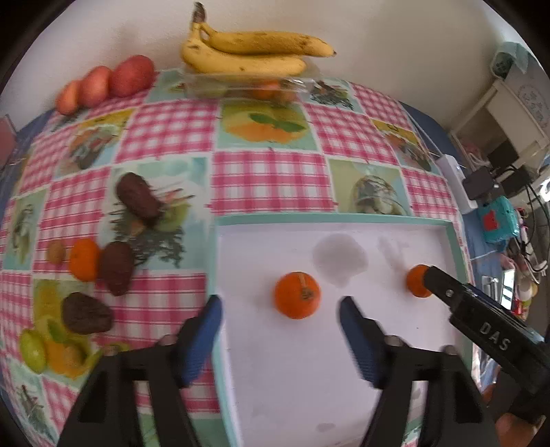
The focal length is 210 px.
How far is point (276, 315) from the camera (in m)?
0.164
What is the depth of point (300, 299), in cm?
14.3
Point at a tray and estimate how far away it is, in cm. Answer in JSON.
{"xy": [289, 385], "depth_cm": 14.6}
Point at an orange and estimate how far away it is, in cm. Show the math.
Position in the image: (296, 294)
Endpoints: (277, 282), (317, 308)
Span in the image = sqrt((317 - 277)^2 + (308 - 282)^2) = 48 px
Physical span ≈ 3.5 cm
Depth = focal length * physical span / span in the image = 210 * 3.5 / 48 = 15.3 cm
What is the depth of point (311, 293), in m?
0.147
